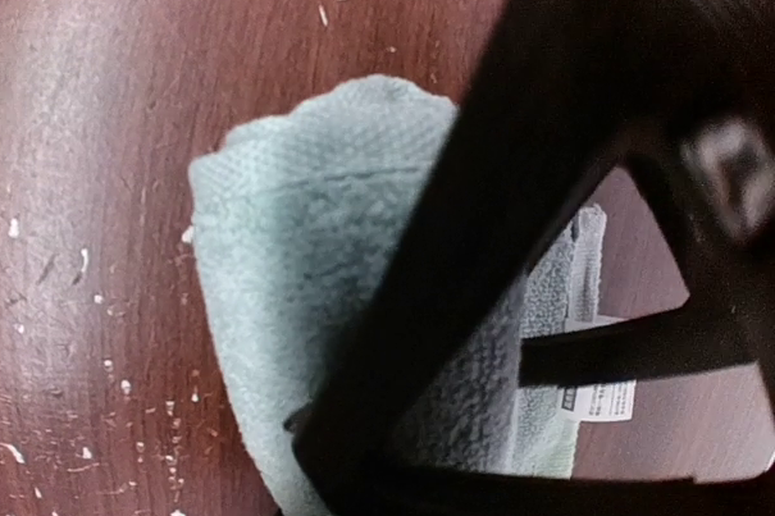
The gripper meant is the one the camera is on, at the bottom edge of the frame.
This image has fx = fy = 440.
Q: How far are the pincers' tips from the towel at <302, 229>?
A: The fingertips are 7.1 centimetres from the towel at <302, 229>.
